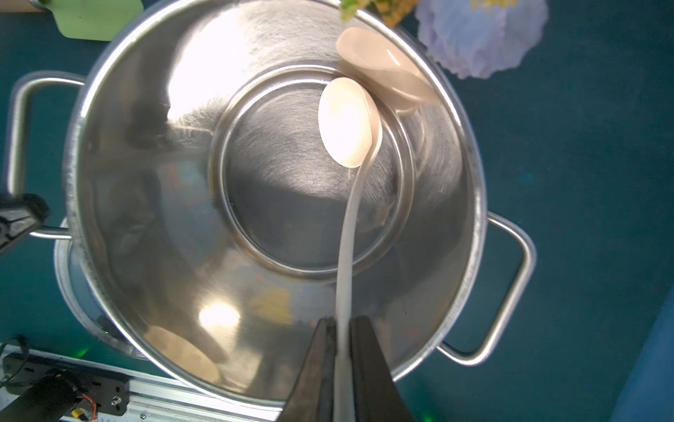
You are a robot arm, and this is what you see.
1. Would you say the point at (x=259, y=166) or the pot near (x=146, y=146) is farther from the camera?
the point at (x=259, y=166)
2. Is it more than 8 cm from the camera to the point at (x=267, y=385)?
yes
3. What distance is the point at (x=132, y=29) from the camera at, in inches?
5.1 in
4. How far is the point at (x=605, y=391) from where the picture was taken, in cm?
36.5 cm
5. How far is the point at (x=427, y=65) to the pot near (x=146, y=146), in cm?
21.5 cm
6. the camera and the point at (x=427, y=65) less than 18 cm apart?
yes
